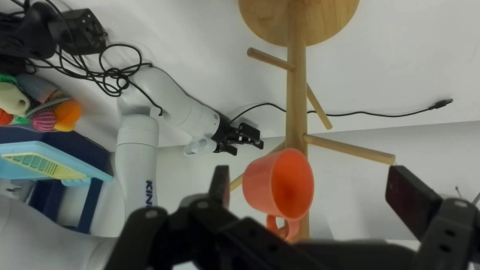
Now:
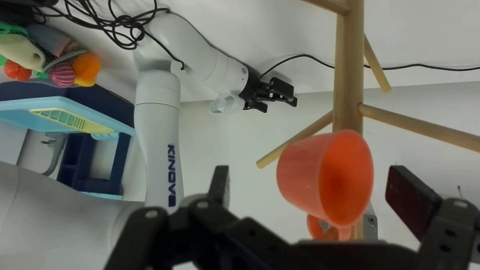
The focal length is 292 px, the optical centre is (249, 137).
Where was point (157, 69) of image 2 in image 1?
[139, 113]
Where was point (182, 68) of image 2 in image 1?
[160, 114]
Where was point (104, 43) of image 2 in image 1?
[88, 92]
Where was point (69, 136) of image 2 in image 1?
[36, 183]
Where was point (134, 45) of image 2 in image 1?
[119, 93]
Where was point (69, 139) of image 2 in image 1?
[36, 186]
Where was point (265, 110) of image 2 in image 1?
[235, 153]
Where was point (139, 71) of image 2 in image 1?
[121, 116]
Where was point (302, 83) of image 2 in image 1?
[268, 128]
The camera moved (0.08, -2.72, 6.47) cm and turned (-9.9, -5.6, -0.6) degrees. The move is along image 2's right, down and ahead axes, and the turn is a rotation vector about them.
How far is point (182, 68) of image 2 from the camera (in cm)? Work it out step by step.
In image 1: (160, 114)
Lens distortion: small
Without the rotation = (160, 114) rotated by (9.9, 5.6, 0.6) degrees = (189, 62)
Disparity in x = 189 - 182 = 7 px, too small to triangulate
Depth by eye: about 53.1 cm
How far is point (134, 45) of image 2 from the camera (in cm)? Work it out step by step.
In image 1: (119, 93)
Lens distortion: small
Without the rotation = (119, 93) rotated by (9.9, 5.6, 0.6) degrees = (148, 41)
Disparity in x = 148 - 134 = 14 px
Pixels from centre = 148 - 249 = -101 px
Depth = (focal length * move right - pixels from centre * move ahead) / disparity = (292 * 0.08 - (-101) * 6.47) / 14 = (23.36 - (-653.47)) / 14 = 676.83 / 14 = 48.3 cm
